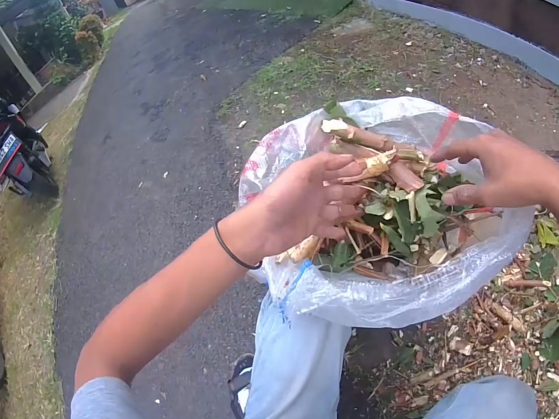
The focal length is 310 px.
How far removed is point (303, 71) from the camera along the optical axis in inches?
61.15

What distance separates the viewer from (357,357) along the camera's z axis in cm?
72.1

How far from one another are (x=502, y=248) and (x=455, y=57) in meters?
1.526

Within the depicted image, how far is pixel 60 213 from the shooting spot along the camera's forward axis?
1617 millimetres

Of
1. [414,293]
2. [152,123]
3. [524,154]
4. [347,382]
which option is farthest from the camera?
[152,123]

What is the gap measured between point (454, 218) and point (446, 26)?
1.787 meters

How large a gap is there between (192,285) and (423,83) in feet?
4.652

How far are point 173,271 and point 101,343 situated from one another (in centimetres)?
12.0

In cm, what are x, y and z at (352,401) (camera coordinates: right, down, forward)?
(18.4, 49.7, 66.0)

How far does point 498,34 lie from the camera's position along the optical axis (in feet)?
3.760

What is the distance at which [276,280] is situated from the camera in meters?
0.394

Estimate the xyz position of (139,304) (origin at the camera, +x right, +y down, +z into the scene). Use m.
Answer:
(-0.139, 0.090, 0.266)

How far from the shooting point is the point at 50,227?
157.6cm

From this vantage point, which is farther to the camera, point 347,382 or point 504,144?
point 347,382

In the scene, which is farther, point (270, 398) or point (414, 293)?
point (270, 398)

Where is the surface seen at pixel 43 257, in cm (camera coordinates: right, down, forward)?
(-147.0, 26.2, 145.0)

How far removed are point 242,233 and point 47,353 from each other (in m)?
1.470

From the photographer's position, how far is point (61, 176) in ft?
6.299

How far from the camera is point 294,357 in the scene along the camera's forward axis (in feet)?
1.326

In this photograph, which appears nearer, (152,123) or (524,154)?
(524,154)

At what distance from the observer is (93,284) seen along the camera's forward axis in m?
1.122

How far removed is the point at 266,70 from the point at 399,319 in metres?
1.682

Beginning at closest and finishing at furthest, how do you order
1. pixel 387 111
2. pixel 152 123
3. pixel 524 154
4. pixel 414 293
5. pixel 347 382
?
pixel 524 154, pixel 414 293, pixel 387 111, pixel 347 382, pixel 152 123
